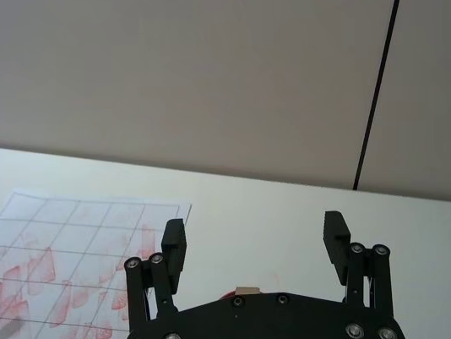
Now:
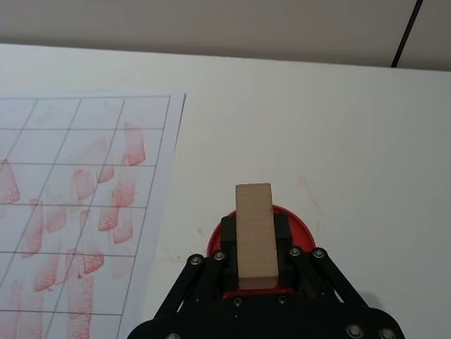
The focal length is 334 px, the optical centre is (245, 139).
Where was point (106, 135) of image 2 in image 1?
[127, 233]
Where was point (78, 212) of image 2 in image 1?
[98, 293]
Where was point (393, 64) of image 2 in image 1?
[354, 187]
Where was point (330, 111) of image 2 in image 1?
[300, 223]
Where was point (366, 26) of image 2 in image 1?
[329, 160]
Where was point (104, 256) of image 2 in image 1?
[112, 330]
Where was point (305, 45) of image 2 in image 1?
[285, 171]
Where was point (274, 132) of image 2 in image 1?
[256, 238]
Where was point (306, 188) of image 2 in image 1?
[276, 284]
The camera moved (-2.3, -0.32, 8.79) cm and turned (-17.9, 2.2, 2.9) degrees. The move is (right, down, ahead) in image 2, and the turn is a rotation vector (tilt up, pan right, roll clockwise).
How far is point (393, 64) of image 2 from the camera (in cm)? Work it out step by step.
In image 1: (354, 187)
Lens distortion: small
Without the rotation = (354, 187) rotated by (17.9, -2.2, -2.9) degrees = (340, 77)
Parallax in x = 340 - 393 = -53 px
Pixels from centre = 340 - 245 = 95 px
Depth = (focal length * move right - pixels from centre * move ahead) / parallax = (334 * (-2.3) - 95 * 8.79) / (-53) = (-768.2 - 835.05) / (-53) = -1603.25 / (-53) = 30.2 cm
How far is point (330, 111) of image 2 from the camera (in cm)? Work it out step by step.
In image 1: (300, 223)
Lens distortion: small
Without the rotation = (300, 223) rotated by (17.9, -2.2, -2.9) degrees = (287, 114)
Parallax in x = 287 - 330 = -43 px
Pixels from centre = 287 - 245 = 42 px
Depth = (focal length * move right - pixels from centre * move ahead) / parallax = (334 * (-2.3) - 42 * 8.79) / (-43) = (-768.2 - 369.18) / (-43) = -1137.38 / (-43) = 26.5 cm
